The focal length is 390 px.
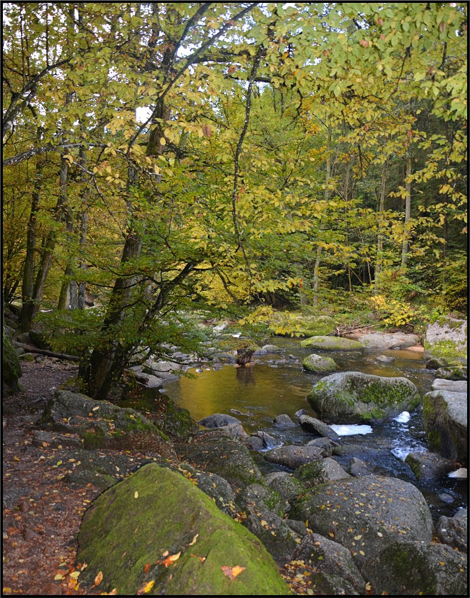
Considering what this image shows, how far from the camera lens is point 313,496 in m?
5.56

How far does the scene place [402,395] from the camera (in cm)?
1093

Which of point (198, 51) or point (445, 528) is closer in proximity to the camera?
point (198, 51)

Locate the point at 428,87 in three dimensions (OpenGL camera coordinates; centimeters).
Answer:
(174, 191, -352)

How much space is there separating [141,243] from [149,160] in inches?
96.8

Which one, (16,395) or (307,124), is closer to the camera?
(307,124)

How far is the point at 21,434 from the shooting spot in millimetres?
5148

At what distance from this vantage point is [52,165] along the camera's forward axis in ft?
37.1

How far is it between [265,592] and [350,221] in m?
4.64

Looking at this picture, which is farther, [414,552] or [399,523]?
[399,523]

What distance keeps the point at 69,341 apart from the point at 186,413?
10.5 ft

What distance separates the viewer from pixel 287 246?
604 centimetres

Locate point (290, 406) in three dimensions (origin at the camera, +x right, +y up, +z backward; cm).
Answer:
(166, -321, -1170)

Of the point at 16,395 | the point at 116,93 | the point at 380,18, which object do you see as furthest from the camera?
the point at 16,395

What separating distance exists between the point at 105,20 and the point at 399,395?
10.8 meters

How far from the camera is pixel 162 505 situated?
3377 mm

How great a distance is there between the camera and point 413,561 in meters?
3.97

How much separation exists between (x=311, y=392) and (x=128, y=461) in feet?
23.1

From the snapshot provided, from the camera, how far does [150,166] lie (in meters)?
4.77

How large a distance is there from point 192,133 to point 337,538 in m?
5.48

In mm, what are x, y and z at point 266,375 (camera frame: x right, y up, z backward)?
(1214, -2933, -15039)

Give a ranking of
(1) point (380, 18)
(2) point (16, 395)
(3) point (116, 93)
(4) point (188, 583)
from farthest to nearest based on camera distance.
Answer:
1. (2) point (16, 395)
2. (3) point (116, 93)
3. (1) point (380, 18)
4. (4) point (188, 583)

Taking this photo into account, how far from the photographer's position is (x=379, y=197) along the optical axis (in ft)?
90.3
